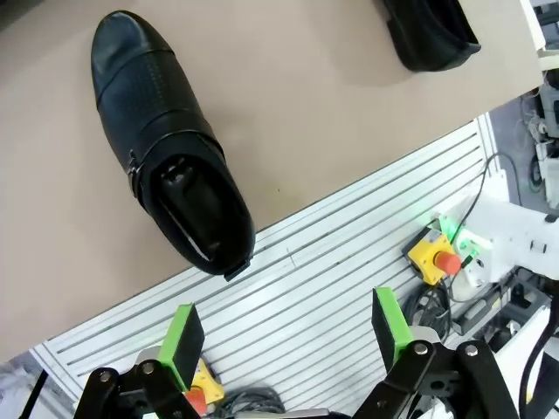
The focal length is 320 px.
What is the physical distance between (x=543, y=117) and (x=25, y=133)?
8.870 ft

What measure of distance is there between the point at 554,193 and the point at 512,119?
848mm

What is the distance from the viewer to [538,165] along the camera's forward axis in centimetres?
176.3

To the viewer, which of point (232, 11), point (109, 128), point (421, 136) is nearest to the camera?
point (109, 128)

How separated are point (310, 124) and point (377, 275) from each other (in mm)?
357

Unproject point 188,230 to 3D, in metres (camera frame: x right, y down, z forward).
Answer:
(-0.073, 0.012, 0.243)

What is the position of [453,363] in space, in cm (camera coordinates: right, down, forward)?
(6.1, 5.3, 9.2)

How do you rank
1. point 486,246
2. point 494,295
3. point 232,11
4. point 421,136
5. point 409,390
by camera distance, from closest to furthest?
point 409,390
point 232,11
point 421,136
point 486,246
point 494,295

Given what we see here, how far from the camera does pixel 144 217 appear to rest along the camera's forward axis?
30.7 centimetres

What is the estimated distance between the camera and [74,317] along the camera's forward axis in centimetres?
30.4

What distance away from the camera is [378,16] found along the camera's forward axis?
12.76 inches

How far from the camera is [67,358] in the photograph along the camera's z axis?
445 mm

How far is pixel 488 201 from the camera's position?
558 millimetres

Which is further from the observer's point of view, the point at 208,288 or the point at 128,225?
the point at 208,288

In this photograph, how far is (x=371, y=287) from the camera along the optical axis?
578 millimetres

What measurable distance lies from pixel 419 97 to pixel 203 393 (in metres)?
0.55

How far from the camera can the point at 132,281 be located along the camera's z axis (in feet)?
1.04

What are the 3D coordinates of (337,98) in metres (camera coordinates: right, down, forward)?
(0.064, -0.130, 0.335)

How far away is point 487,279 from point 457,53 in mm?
516

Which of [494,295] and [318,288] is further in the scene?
[494,295]

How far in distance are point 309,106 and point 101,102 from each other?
212 millimetres

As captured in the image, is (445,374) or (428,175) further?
(428,175)

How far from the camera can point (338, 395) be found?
62.9 centimetres
